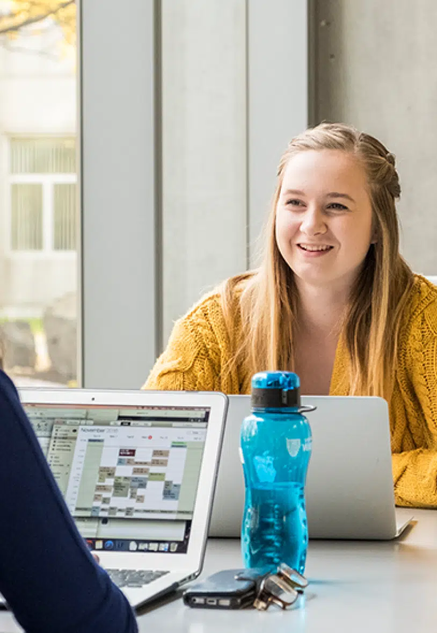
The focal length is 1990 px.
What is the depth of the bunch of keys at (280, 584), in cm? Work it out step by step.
Edge pixels: (257, 585), (307, 585)
True span: about 5.7 cm
Span in the image = 307 - 257 = 50 px
Depth = focal length * true span / span in the image = 1990 * 5.7 / 50 = 226.9 cm
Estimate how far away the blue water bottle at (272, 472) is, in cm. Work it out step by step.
Edge pixels: (276, 371), (276, 568)
True span: about 23.8 cm
Span in the image = 568 - 371 = 197 px
Depth = focal length * true span / span in the image = 1990 * 23.8 / 197 = 240.4 cm
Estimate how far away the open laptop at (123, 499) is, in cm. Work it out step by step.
Edge pixels: (134, 390), (134, 609)
True span: about 26.5 cm
Span in the image = 609 - 390 = 219 px
Depth = focal length * true span / span in the image = 1990 * 26.5 / 219 = 240.8 cm
